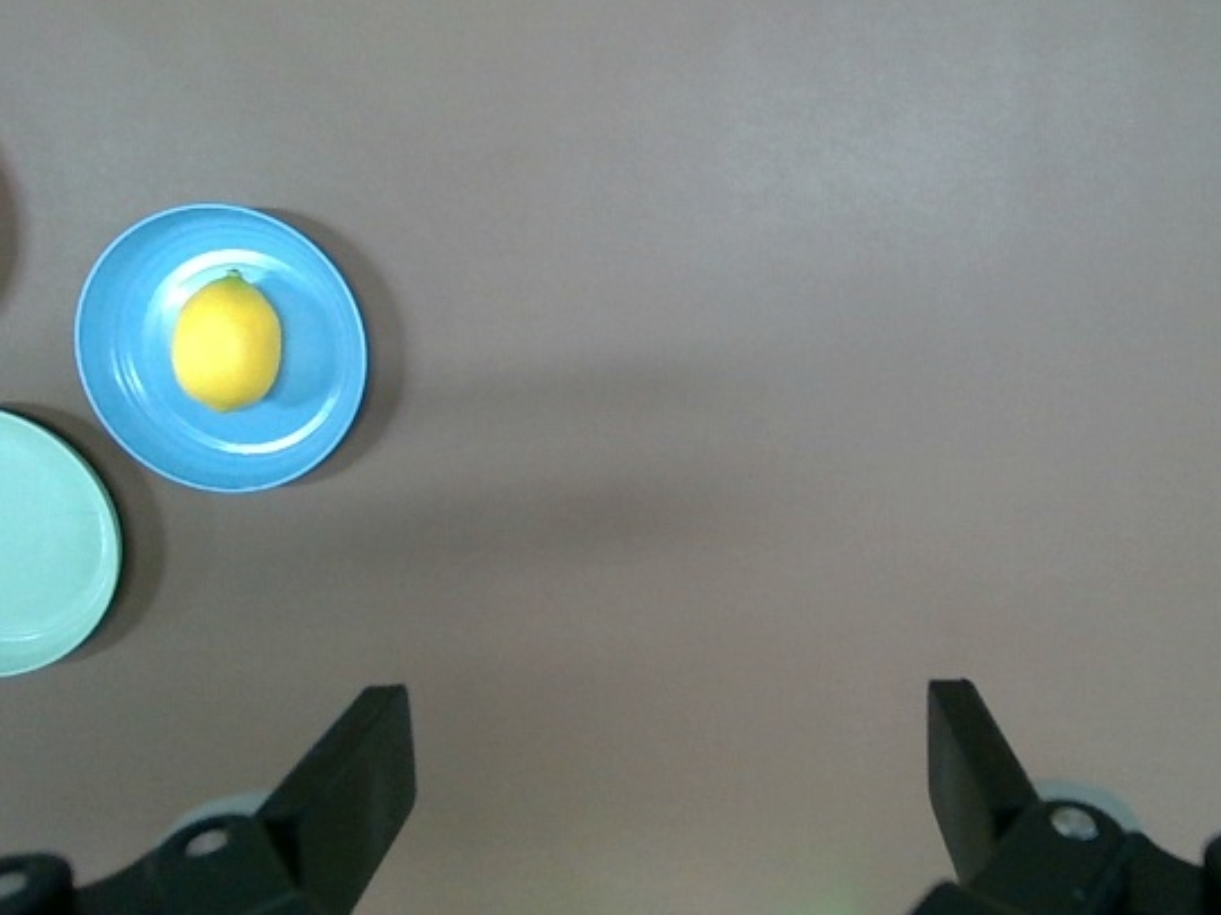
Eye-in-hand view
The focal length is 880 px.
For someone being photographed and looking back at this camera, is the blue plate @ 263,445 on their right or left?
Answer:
Right.
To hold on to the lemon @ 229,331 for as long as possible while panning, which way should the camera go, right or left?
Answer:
Left.
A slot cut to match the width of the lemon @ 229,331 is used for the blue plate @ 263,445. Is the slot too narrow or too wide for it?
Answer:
Too narrow.
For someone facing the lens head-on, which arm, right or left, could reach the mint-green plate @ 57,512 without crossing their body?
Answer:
Right.
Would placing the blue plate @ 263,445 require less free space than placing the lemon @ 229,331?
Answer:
No.
